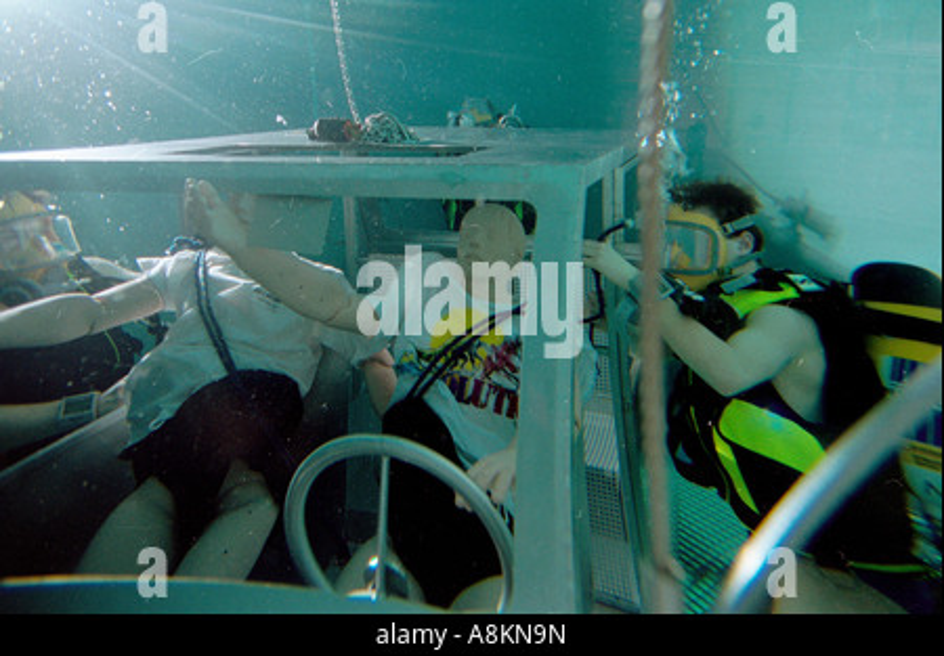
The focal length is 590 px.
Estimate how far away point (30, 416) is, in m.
1.437
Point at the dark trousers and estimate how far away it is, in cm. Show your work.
Location: (433, 514)
Edges: (401, 401), (456, 596)
Size in the image = √((456 − 401)² + (596 − 401)²) = 203 px
Physical size ≈ 40.1 cm
Depth = focal length × physical size ÷ size in the image = 590 × 40.1 ÷ 203 = 116.5 cm
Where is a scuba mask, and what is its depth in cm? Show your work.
Location: (699, 246)
Edges: (666, 250), (754, 252)
Size in the image = √((754 − 666)² + (252 − 250)²) = 88 px
Physical size ≈ 20.7 cm
Depth = focal length × physical size ÷ size in the image = 590 × 20.7 ÷ 88 = 138.8 cm
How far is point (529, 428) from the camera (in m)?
0.821
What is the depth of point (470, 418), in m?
1.277
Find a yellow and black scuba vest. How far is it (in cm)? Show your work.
Location: (777, 432)
Edges: (716, 283), (854, 560)
Size in the image = √((854 − 716)² + (560 − 283)²) = 309 px
Physical size ≈ 65.4 cm
Depth = focal length × physical size ÷ size in the image = 590 × 65.4 ÷ 309 = 124.9 cm
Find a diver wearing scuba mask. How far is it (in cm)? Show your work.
Location: (764, 376)
Edges: (672, 191), (886, 602)
Size in the image = √((886 − 672)² + (602 − 191)²) = 463 px
Physical size ≈ 97.7 cm
Depth = focal length × physical size ÷ size in the image = 590 × 97.7 ÷ 463 = 124.5 cm
